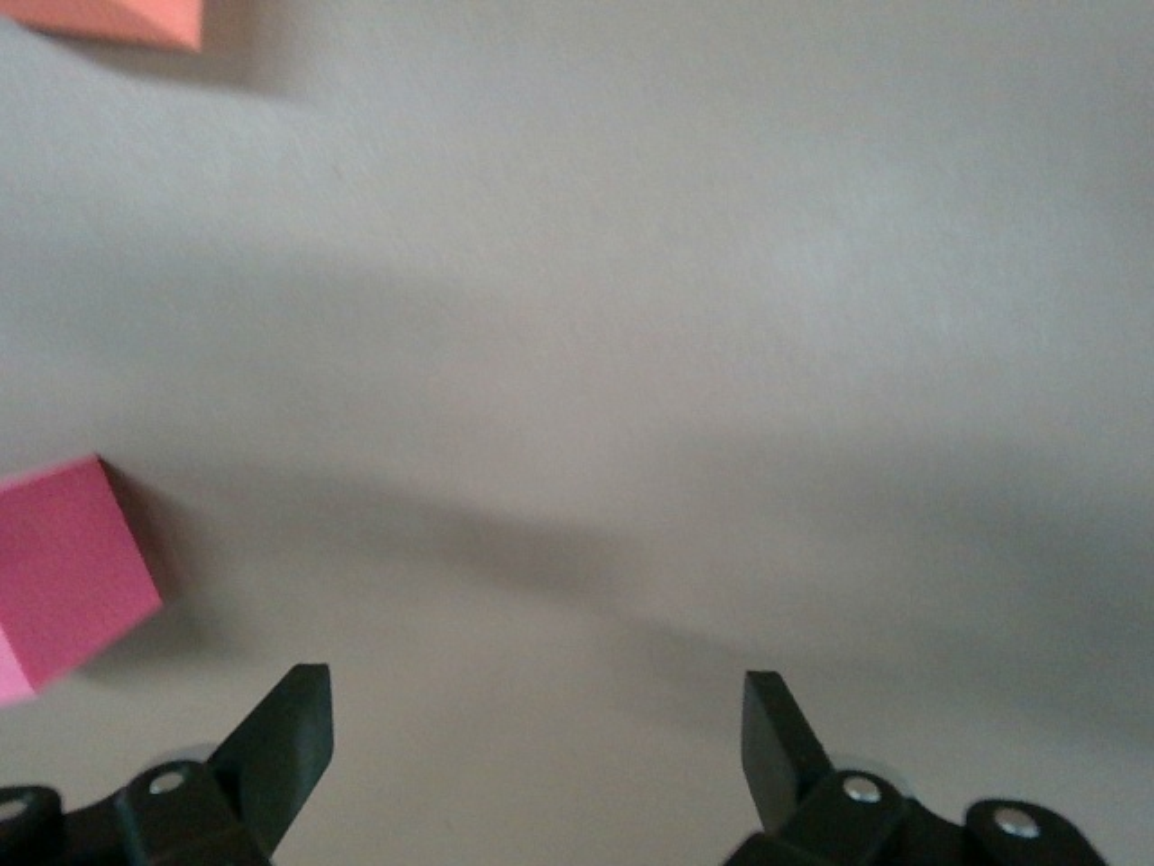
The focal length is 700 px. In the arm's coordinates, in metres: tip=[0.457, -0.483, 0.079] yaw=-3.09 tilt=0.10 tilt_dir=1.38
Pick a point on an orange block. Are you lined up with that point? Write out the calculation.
Orange block: pixel (170, 31)
Spot straight below the gripper: (559, 572)
Error right in the picture: about -0.106 m
Error up in the picture: about 0.173 m
Picture right, in the arm's axes = (cos(yaw), sin(yaw)) = (cos(-3.09), sin(-3.09)) = (-0.999, -0.052)
Picture up, in the arm's axes = (-sin(yaw), cos(yaw)) = (0.052, -0.999)
Move = error right * picture right + error up * picture up = -0.106 * (-0.999, -0.052) + 0.173 * (0.052, -0.999) = (0.115, -0.167) m
Target = tip + move = (0.457, -0.483) + (0.115, -0.167) = (0.572, -0.650) m
Length of the move = sqrt(0.115^2 + (-0.167)^2) = 0.203 m
Lined up (within 0.02 m)? 0.203 >= 0.02, so no
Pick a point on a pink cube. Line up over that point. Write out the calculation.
Pink cube: pixel (78, 587)
Spot straight below the gripper: (559, 572)
Error right in the picture: about -0.153 m
Error up in the picture: about 0.007 m (measured parallel to the ground, though from here the point appears below the landing spot)
Picture right, in the arm's axes = (cos(yaw), sin(yaw)) = (cos(-3.09), sin(-3.09)) = (-0.999, -0.052)
Picture up, in the arm's axes = (-sin(yaw), cos(yaw)) = (0.052, -0.999)
Move = error right * picture right + error up * picture up = -0.153 * (-0.999, -0.052) + 0.007 * (0.052, -0.999) = (0.153, 0.001) m
Target = tip + move = (0.457, -0.483) + (0.153, 0.001) = (0.610, -0.482) m
Length of the move = sqrt(0.153^2 + 0.001^2) = 0.153 m
Lined up before the move (within 0.02 m)? 0.153 >= 0.02, so no
